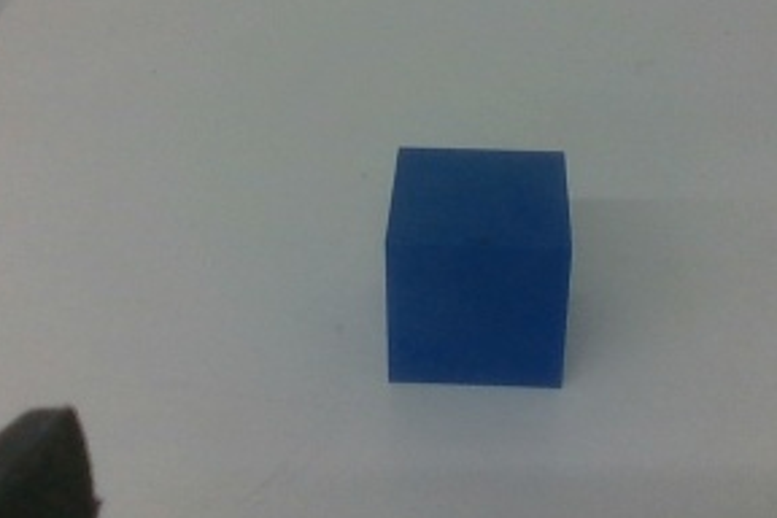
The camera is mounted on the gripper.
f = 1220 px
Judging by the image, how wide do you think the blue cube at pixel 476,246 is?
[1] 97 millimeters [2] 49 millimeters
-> 2
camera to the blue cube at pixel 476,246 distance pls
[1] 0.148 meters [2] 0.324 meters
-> 2
